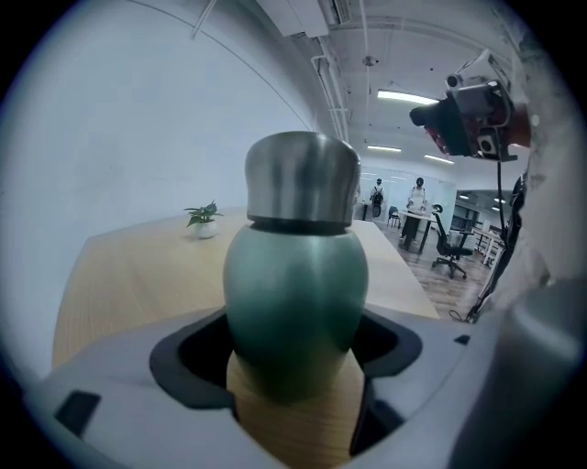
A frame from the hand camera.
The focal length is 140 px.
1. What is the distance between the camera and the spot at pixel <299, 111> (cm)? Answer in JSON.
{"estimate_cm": 208.3}
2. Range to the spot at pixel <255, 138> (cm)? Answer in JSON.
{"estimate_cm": 128.6}
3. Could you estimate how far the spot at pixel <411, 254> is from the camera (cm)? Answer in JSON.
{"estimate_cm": 253.8}
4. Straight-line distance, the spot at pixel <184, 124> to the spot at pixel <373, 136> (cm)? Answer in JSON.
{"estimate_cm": 715.0}
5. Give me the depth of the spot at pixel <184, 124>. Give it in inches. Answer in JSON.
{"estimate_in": 24.9}
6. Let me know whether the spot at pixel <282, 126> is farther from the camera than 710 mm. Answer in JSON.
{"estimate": true}
